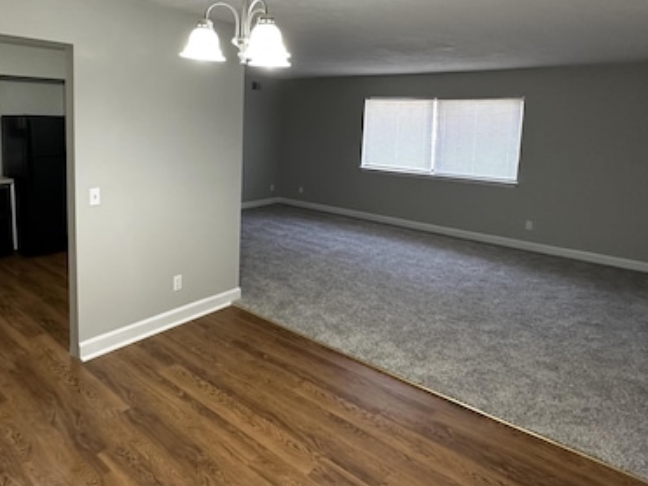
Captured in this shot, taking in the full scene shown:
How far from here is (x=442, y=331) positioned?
3.86 m

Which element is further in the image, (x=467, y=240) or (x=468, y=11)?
(x=467, y=240)

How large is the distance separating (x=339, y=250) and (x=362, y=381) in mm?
2858

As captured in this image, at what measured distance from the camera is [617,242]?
5796 millimetres

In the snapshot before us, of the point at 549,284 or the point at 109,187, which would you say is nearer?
the point at 109,187

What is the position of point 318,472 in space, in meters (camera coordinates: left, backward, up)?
(0.05, -2.32, -1.04)

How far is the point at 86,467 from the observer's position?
218cm

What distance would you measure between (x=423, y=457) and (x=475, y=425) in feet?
1.45

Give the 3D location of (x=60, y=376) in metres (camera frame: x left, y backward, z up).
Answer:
(1.66, -2.83, -0.81)

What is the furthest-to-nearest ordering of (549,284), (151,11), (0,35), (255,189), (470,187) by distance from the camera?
(255,189), (470,187), (549,284), (151,11), (0,35)

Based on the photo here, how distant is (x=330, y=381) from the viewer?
10.0 ft

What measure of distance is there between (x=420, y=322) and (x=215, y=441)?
2.06 m

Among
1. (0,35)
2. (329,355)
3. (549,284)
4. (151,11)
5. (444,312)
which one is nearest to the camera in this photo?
(0,35)

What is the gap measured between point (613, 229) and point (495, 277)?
1.75 m

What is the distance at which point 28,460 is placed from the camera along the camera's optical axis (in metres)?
2.18

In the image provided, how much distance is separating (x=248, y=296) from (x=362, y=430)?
6.24 ft

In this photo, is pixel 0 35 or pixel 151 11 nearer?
pixel 0 35

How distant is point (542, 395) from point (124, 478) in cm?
240

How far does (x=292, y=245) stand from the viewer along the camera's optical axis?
5940 mm

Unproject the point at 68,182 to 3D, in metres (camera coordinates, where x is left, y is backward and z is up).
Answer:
(1.64, -2.73, 0.39)

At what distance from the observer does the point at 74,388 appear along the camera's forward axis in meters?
2.73

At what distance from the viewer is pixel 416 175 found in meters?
7.06

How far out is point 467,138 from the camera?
662cm
